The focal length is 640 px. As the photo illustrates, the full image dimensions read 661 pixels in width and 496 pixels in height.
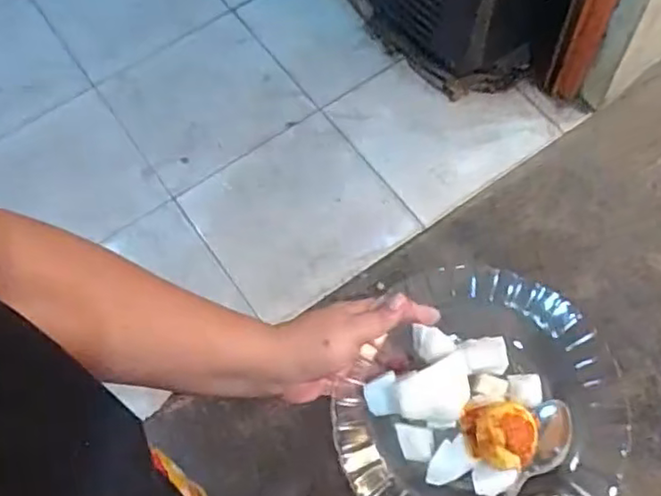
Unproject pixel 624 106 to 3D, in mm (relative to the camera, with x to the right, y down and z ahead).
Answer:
(713, -341, 1553)

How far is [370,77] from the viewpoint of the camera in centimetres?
163.8

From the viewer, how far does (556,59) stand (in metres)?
1.512

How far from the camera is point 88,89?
1671 millimetres

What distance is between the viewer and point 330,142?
154.3 centimetres

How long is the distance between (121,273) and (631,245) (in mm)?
1243

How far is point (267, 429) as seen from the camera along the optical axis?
1.246 meters

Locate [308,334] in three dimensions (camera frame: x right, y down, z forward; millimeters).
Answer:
(-16, 61, 448)

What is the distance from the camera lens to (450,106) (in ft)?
5.108

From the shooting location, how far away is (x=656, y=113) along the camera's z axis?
1.547 metres

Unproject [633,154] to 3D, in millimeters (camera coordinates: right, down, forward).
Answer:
(699, -214, 1471)

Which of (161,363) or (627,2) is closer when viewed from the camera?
(161,363)

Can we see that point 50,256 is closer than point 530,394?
Yes

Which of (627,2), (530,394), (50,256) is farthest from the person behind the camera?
(627,2)

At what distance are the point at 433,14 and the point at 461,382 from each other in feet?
4.105

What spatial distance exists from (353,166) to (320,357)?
3.579ft

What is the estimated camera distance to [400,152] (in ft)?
4.977

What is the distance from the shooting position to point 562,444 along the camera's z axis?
0.464 m

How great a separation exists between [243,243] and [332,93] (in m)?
0.488

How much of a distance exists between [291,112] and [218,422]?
0.753 metres

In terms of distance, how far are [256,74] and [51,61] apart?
0.626 m

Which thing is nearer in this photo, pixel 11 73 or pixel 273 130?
pixel 273 130

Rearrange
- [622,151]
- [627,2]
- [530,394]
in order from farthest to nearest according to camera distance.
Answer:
[622,151], [627,2], [530,394]
